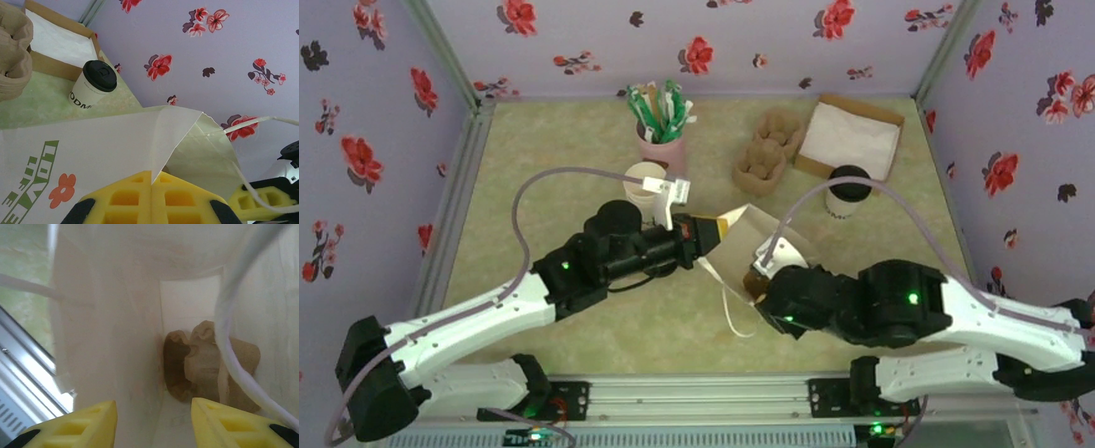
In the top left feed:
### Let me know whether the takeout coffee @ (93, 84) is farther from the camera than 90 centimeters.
No.

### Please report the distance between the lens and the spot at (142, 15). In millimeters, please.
678 millimeters.

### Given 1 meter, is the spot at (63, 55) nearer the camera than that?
Yes.

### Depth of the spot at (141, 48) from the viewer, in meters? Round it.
0.71 meters.

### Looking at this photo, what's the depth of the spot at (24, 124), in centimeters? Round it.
36 centimeters.

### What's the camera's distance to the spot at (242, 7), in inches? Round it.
21 inches.

